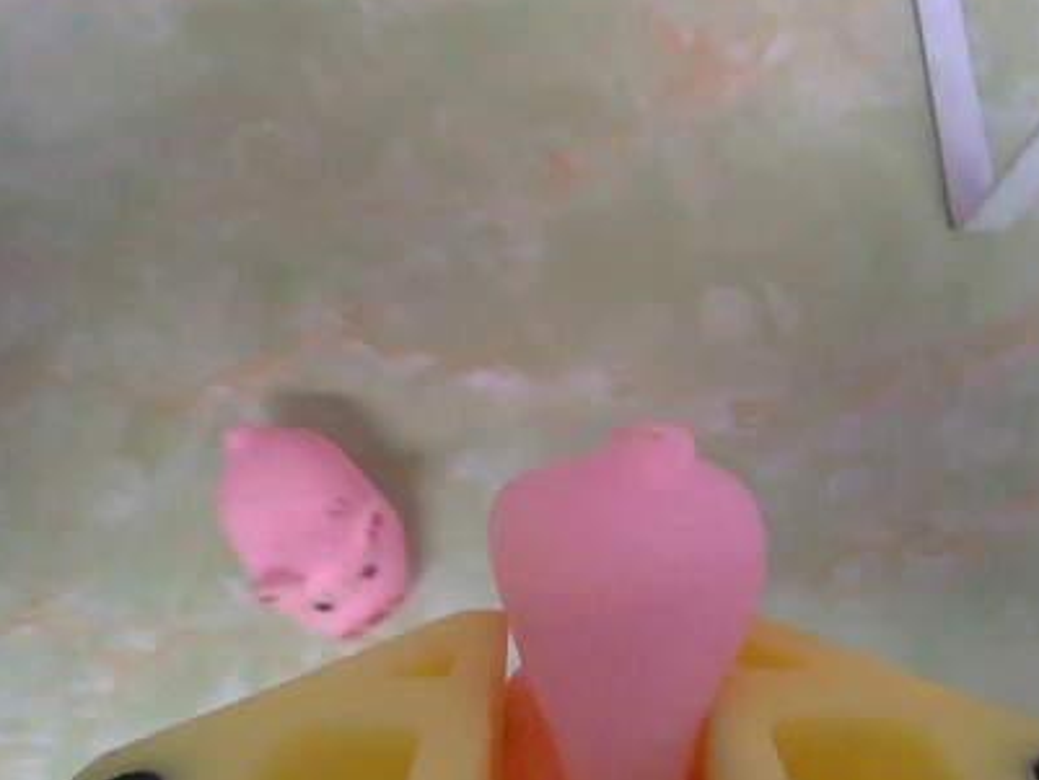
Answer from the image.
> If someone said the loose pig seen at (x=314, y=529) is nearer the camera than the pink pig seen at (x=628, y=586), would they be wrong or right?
wrong
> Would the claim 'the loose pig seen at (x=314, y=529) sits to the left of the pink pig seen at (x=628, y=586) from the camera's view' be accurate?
yes
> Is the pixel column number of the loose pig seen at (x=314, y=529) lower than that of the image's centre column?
yes
